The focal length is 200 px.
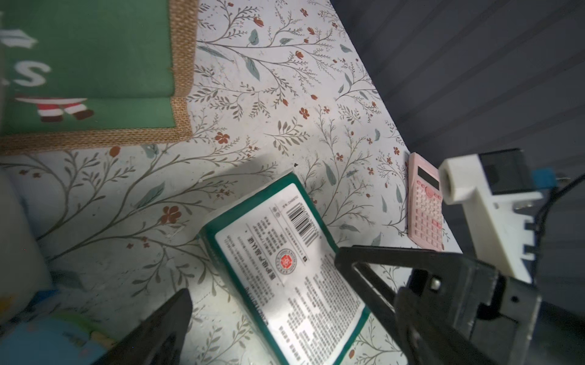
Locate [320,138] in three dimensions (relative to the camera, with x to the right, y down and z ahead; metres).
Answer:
(0.041, -0.060, 0.298)

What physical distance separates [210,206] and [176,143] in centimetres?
6.7

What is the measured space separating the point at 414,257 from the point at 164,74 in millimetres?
196

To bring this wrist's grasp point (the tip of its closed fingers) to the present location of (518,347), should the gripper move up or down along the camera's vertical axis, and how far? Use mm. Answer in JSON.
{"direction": "down", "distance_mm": 21}

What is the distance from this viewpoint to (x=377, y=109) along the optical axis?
0.395 m

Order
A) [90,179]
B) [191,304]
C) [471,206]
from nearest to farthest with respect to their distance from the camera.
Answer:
[191,304], [471,206], [90,179]

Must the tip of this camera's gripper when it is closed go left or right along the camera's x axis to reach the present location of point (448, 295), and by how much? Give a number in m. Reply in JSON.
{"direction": "right", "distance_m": 0.079}

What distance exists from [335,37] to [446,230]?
1.314 feet

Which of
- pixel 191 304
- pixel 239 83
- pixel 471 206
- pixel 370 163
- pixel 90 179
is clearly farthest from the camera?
pixel 370 163

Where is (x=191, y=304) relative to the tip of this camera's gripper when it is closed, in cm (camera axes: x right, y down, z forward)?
(-4.8, 0.4, 0.2)

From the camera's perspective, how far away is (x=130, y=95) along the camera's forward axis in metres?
0.163

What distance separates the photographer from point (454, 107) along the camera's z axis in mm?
360

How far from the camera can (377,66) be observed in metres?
0.439

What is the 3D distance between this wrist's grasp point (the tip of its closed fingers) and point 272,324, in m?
0.062

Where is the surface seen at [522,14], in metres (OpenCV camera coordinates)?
(0.310, -0.211, 0.275)

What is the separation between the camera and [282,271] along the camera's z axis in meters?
0.152

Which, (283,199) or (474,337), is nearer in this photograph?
(474,337)

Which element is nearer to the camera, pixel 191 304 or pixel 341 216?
pixel 191 304

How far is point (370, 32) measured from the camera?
0.430 metres

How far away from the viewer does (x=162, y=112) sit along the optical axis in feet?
0.622

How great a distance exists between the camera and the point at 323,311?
0.157 meters

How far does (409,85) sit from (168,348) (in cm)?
49.0

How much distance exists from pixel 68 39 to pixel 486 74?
1.558 feet

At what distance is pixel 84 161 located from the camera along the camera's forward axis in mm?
163

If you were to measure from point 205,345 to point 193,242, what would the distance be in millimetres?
77

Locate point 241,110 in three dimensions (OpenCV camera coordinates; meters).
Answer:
(-0.061, -0.080, 0.247)

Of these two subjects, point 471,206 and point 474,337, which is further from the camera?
point 471,206
